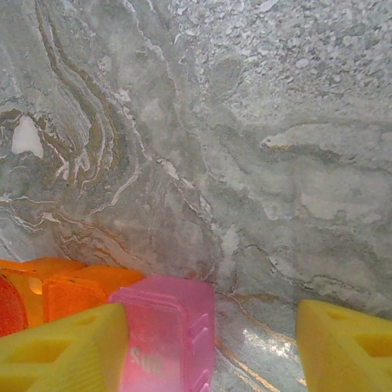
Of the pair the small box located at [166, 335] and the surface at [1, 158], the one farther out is the surface at [1, 158].
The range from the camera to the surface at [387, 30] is eight centimetres.
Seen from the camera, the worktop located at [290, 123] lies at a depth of nine centimetres.
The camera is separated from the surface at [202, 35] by ten centimetres.
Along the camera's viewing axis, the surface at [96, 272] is twelve centimetres out.
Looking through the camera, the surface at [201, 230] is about eleven centimetres away.
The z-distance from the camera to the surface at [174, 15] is eleven centimetres.
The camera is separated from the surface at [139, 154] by twelve centimetres.
